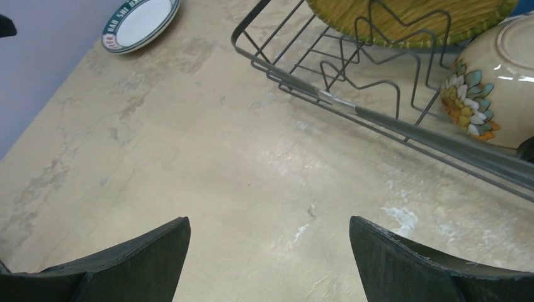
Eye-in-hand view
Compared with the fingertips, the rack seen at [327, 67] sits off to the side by 8 cm right.
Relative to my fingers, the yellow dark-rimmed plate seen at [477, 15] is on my right.
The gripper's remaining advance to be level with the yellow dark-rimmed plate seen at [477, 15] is 18 cm.
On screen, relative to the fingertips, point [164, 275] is lower.
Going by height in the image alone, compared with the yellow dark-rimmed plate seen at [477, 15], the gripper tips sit lower.
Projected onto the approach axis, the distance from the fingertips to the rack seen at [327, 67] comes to 27 cm.
